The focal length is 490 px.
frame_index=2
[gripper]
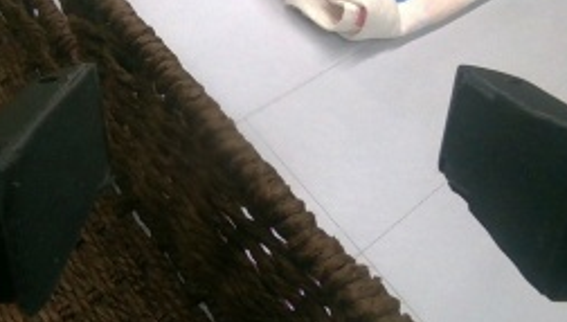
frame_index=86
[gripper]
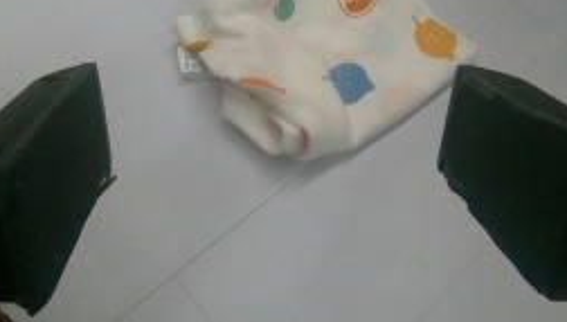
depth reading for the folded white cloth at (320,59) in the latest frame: 0.287 metres
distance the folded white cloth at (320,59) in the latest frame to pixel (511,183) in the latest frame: 0.205 metres
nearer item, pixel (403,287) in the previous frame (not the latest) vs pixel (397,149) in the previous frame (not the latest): Pixel (403,287) in the previous frame (not the latest)
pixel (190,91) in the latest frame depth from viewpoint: 0.276 metres
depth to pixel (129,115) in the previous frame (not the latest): 0.165 metres
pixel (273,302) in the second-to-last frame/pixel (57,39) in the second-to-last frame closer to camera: Pixel (273,302) in the second-to-last frame
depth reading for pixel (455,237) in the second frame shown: 0.261 metres
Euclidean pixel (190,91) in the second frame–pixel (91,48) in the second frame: 0.067 metres
